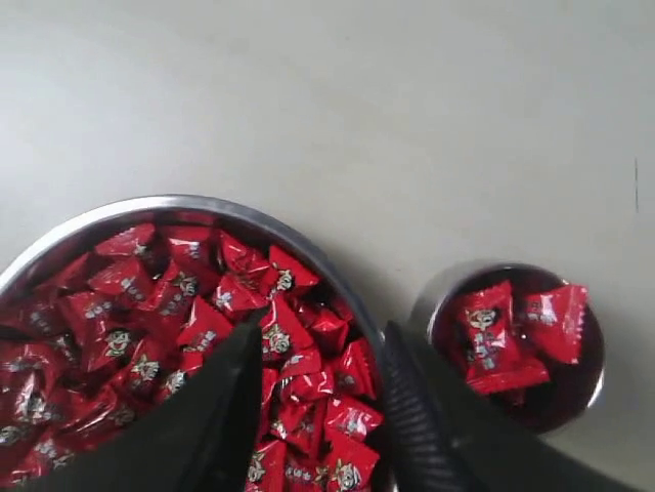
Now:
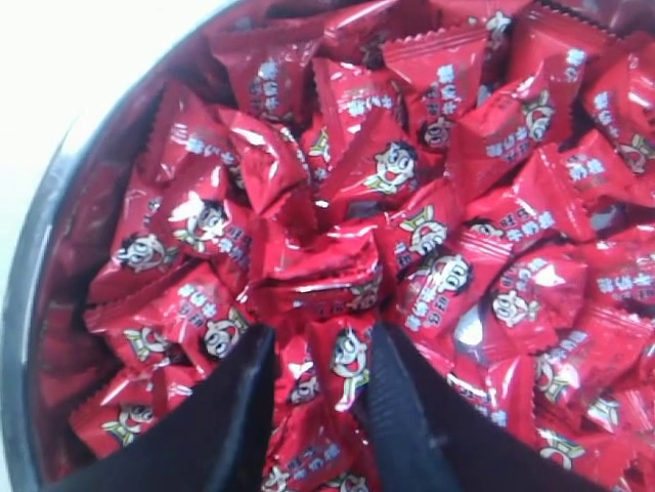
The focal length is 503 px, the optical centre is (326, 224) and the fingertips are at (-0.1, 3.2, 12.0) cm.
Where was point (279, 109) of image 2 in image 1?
[52, 330]
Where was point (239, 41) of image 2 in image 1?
[11, 313]
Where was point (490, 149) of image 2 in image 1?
[163, 312]
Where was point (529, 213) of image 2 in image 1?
[201, 335]
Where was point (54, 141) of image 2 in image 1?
out of view
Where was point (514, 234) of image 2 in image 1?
[200, 347]
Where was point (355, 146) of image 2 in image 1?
[94, 336]
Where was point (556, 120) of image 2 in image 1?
[200, 280]
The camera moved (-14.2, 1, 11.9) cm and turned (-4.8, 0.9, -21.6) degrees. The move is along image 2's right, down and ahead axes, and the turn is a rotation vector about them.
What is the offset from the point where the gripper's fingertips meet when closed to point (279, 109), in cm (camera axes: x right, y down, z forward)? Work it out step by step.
In image 1: (52, 330)
Lens distortion: small
Corrected for the turn = (52, 330) rotated by (4.8, -0.9, 21.6) degrees = (31, 179)
Shift in x = 31 - 279 = -248 px
Pixels from centre = 31 - 326 = -295 px
Depth = (focal length · move right - pixels from centre · move ahead) / shift = (503 · (-14.2) - (-295) · 11.9) / (-248) = (-7142.6 - (-3510.5)) / (-248) = -3632.1 / (-248) = 14.6 cm
Right of the camera = (x - centre x) · depth / focal length = (279 - 326) · 14.6 / 503 = -1.4 cm
Down from the camera = (y - centre y) · depth / focal length = (109 - 224) · 14.6 / 503 = -3.3 cm
Offset = (right, down, depth) - fingertips = (-1.4, -3.3, 14.6) - (-0.1, 3.2, 12.0) = (-1.3, -6.5, 2.6) cm
Between the fingers? no
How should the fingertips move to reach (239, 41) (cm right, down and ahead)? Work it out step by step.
In image 1: (11, 313)
Lens distortion: small
Corrected for the turn = (11, 313) rotated by (4.8, -0.9, 21.6) degrees = (-2, 148)
Shift in x = -2 - 239 = -241 px
Pixels from centre = -2 - 326 = -328 px
Depth = (focal length · move right - pixels from centre · move ahead) / shift = (503 · (-14.2) - (-328) · 11.9) / (-241) = (-7142.6 - (-3903.2)) / (-241) = -3239.4 / (-241) = 13.4 cm
Right of the camera = (x - centre x) · depth / focal length = (239 - 326) · 13.4 / 503 = -2.3 cm
Down from the camera = (y - centre y) · depth / focal length = (41 - 224) · 13.4 / 503 = -4.9 cm
Offset = (right, down, depth) - fingertips = (-2.3, -4.9, 13.4) - (-0.1, 3.2, 12.0) = (-2.2, -8.1, 1.4) cm
Between the fingers? no
